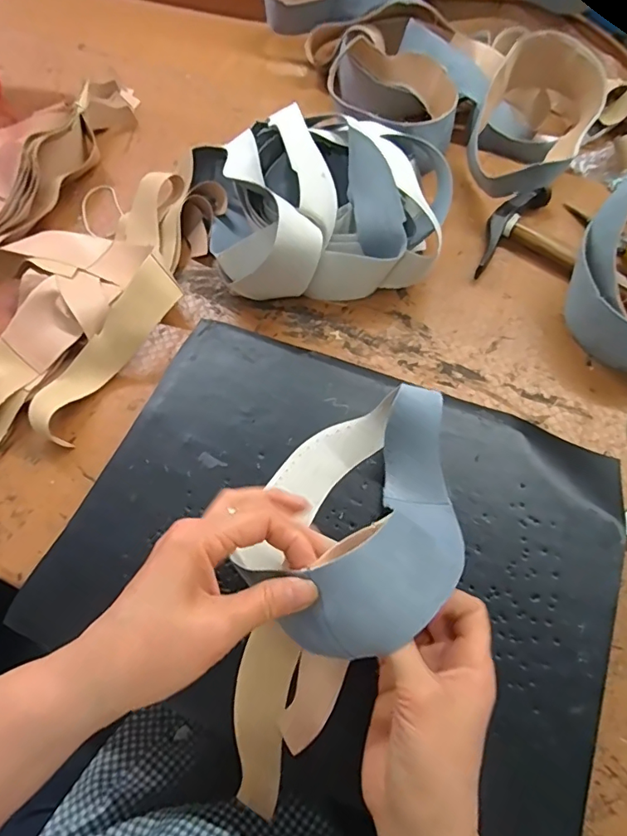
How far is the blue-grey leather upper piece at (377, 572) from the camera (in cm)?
33.5
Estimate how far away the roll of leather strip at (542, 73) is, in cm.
59.5
